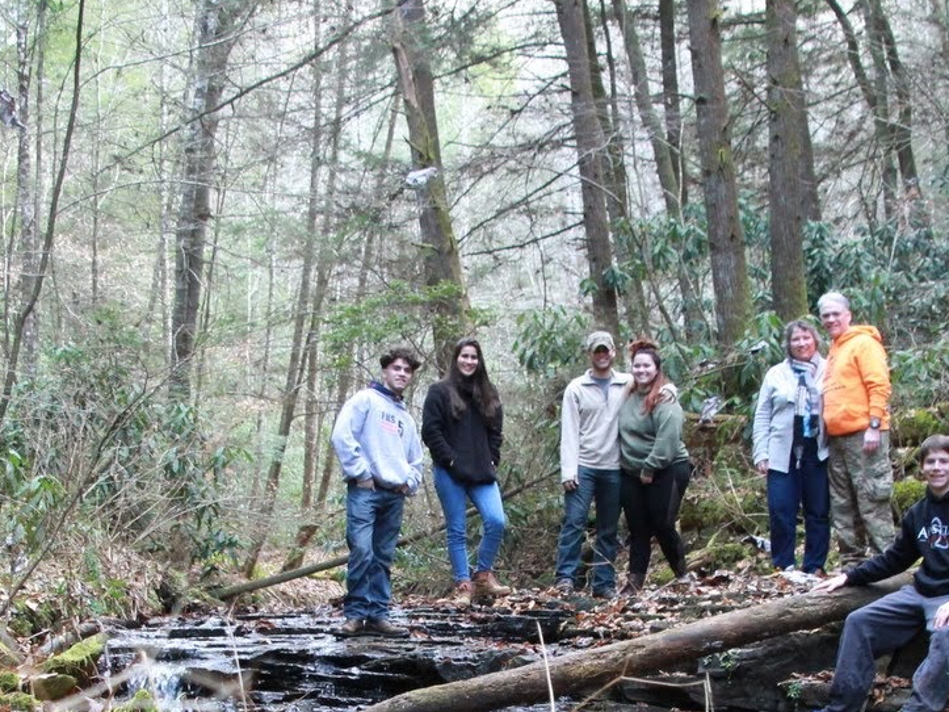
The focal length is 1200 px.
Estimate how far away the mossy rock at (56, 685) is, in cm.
608.2
